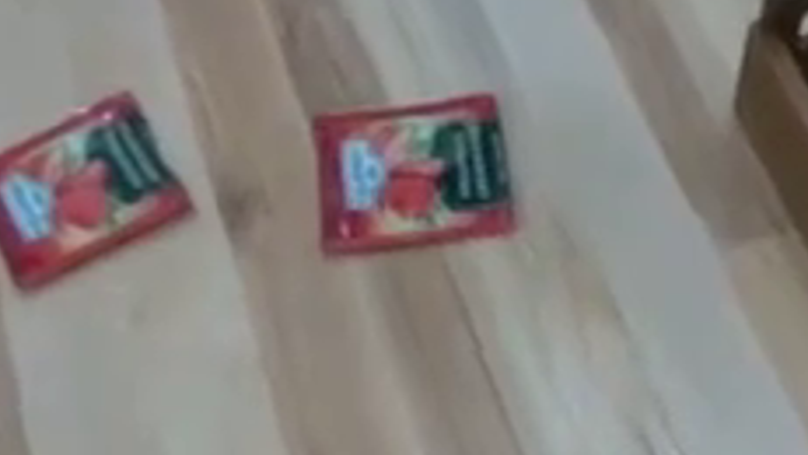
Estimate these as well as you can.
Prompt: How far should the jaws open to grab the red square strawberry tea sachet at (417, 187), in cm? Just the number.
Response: 7

